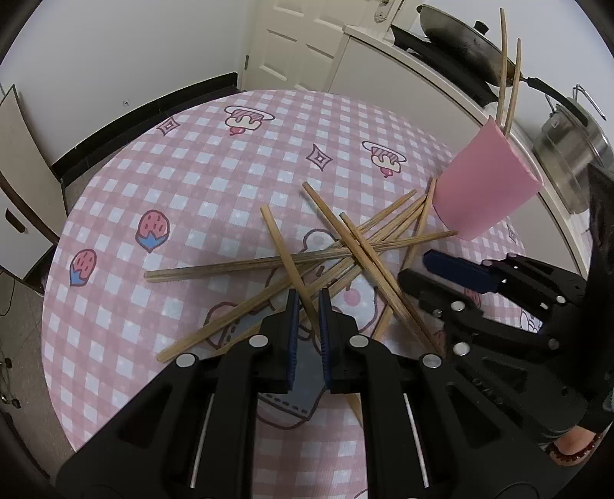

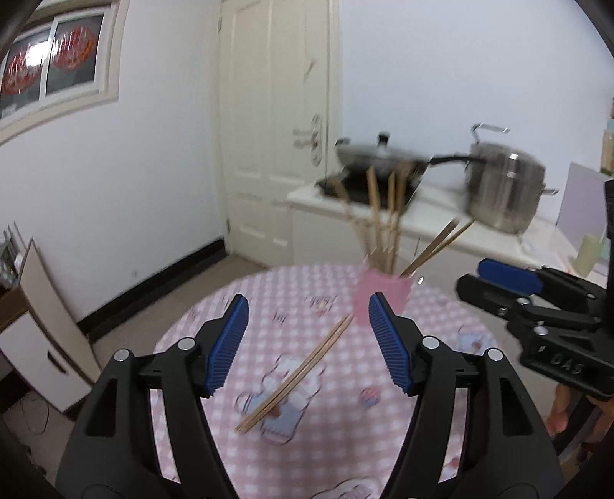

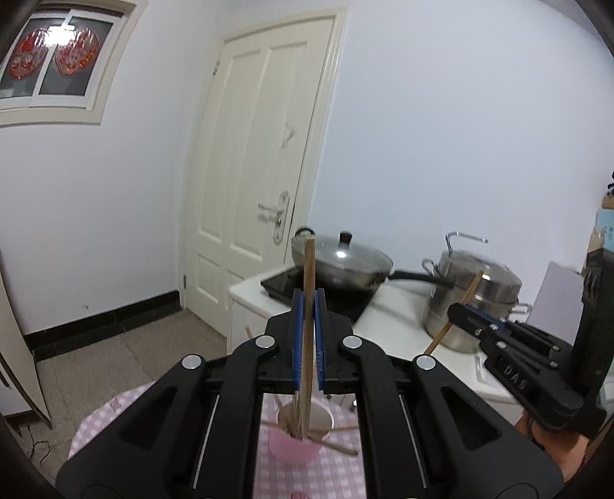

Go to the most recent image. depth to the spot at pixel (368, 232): 35.9 in
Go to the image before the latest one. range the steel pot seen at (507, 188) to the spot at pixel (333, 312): 22.0 in
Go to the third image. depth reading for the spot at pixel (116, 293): 45.0 in
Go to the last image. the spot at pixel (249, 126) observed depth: 44.7 in
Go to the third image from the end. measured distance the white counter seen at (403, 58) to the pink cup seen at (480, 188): 13.7 in
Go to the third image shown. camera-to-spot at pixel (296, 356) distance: 2.9 in
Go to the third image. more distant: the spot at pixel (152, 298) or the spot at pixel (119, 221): the spot at pixel (152, 298)
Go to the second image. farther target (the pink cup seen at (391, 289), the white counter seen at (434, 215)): the white counter
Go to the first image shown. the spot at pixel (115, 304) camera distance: 4.2 in
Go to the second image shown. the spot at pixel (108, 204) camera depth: 38.8 in
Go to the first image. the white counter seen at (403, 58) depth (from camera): 13.2 in
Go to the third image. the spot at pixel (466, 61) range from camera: 23.8 in
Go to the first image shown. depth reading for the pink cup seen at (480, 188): 6.6 in
